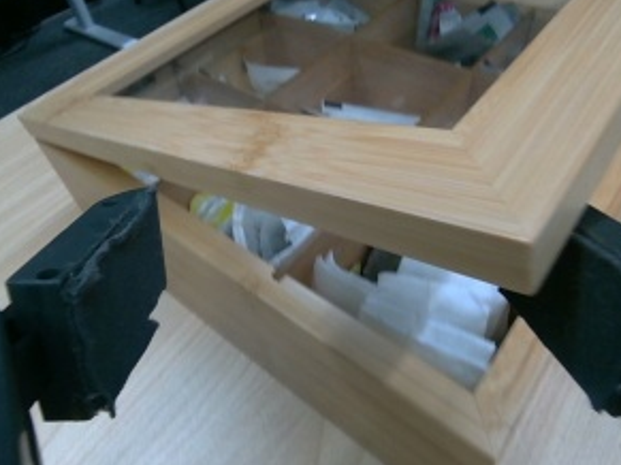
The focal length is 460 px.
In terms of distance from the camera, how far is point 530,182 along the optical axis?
0.256 ft

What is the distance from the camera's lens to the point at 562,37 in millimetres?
114

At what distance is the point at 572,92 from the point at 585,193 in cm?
2.7

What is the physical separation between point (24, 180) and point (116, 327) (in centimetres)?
29.3

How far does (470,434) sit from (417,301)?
57 millimetres

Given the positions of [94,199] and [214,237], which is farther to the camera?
[94,199]

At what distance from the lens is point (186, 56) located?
254mm

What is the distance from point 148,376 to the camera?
21.4 cm

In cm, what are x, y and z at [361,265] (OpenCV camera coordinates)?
(2.2, 1.4, 19.9)

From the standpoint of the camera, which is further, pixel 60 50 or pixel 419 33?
pixel 60 50

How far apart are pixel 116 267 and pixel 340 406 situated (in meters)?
0.12

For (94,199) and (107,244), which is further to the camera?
(94,199)

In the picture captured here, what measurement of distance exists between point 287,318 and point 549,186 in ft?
0.29

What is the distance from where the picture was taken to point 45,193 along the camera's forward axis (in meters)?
0.30

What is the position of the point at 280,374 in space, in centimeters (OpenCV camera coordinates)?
(-1.3, 6.0, 19.7)

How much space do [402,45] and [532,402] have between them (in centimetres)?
20.9

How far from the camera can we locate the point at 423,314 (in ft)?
0.47

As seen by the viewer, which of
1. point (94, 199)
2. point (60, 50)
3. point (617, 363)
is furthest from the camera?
point (60, 50)

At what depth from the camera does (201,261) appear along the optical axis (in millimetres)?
166

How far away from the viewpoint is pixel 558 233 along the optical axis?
7.4cm

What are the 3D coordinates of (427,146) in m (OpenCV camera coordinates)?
(0.023, -0.017, 0.093)

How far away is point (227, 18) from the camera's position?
0.27m

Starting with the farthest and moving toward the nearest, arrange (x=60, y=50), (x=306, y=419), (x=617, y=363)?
(x=60, y=50), (x=306, y=419), (x=617, y=363)
